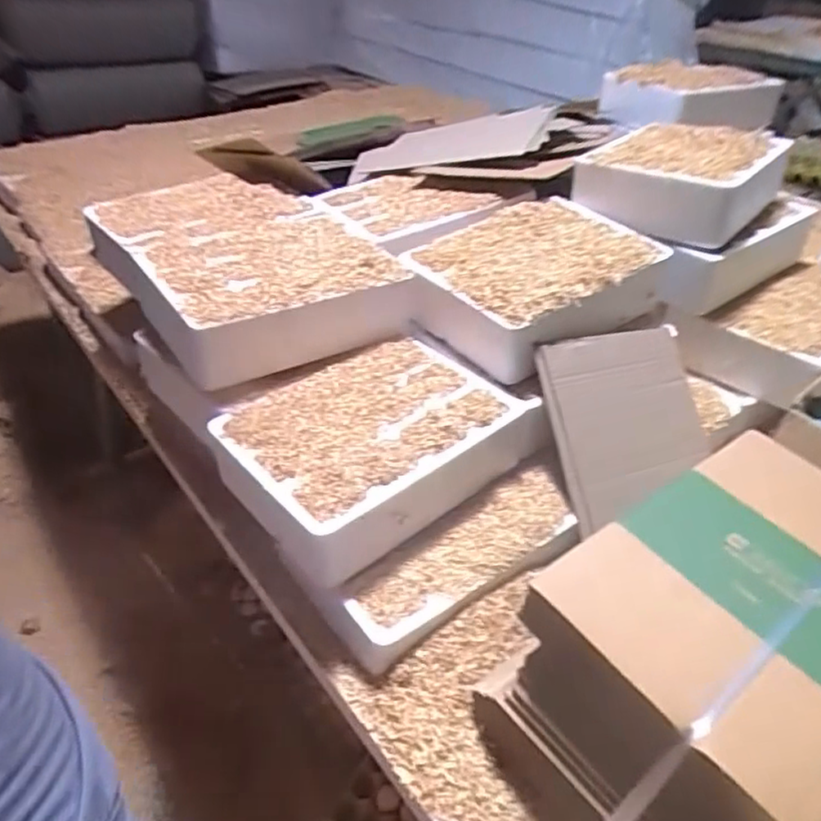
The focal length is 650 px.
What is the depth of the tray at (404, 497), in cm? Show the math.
Endpoints: (293, 566), (541, 399)
Real size: about 28.7 cm
Size in the image = sqrt((541 - 293)^2 + (566 - 399)^2) = 299 px
Distance = focal length * real size / size in the image = 650 * 28.7 / 299 = 62.4 cm
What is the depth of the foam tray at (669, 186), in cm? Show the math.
Endpoints: (574, 168), (776, 196)
Real size: about 25.0 cm
Size in the image = sqrt((776 - 574)^2 + (196 - 168)^2) = 204 px
Distance = focal length * real size / size in the image = 650 * 25.0 / 204 = 79.7 cm
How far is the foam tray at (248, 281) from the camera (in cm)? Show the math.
Endpoints: (84, 212), (414, 313)
Real size: about 40.4 cm
Size in the image = sqrt((414 - 84)^2 + (313 - 212)^2) = 345 px
Distance = focal length * real size / size in the image = 650 * 40.4 / 345 = 76.1 cm
